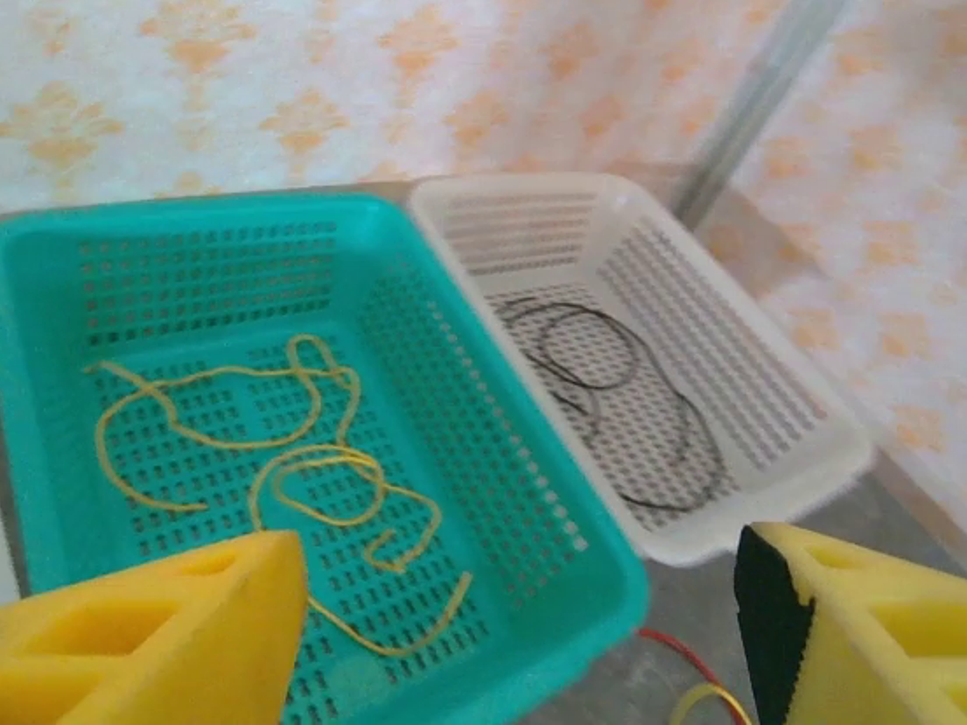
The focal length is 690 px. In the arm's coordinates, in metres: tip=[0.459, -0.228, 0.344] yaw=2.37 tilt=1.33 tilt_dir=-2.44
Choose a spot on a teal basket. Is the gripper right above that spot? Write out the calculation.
Teal basket: at (535, 463)
Spot straight below the gripper: below the picture
Error right in the picture ≈ 0.102 m
Error up in the picture ≈ 0.204 m
Picture right, in the arm's axes = (cos(yaw), sin(yaw)) = (cos(2.37), sin(2.37)) = (-0.717, 0.697)
Picture up, in the arm's axes = (-sin(yaw), cos(yaw)) = (-0.697, -0.717)
Move = error right · picture right + error up · picture up = 0.102 · (-0.717, 0.697) + 0.204 · (-0.697, -0.717) = (-0.215, -0.075) m
Target = tip + move = (0.459, -0.228) + (-0.215, -0.075) = (0.244, -0.303) m
Distance to move = √((-0.215)² + (-0.075)²) = 0.228 m
Lined up (within 0.02 m)? 0.228 ≥ 0.02, so no
